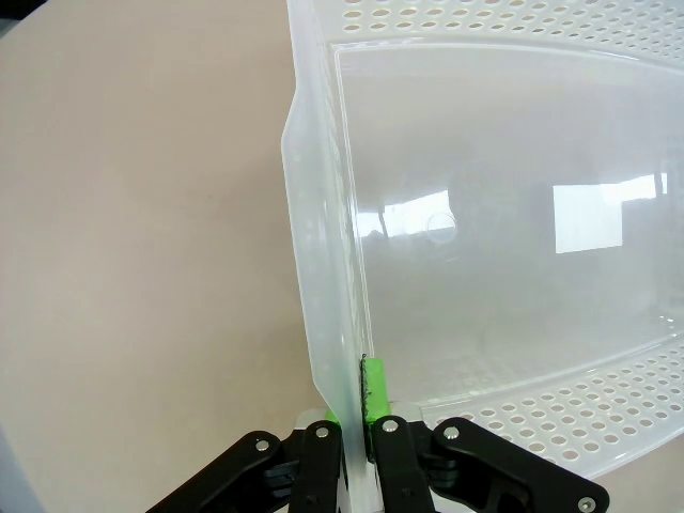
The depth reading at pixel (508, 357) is 21.1 cm.
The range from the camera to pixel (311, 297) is 10.9 cm.
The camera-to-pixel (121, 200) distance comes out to 22.8 cm.
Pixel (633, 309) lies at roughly 20.5 cm from the camera.
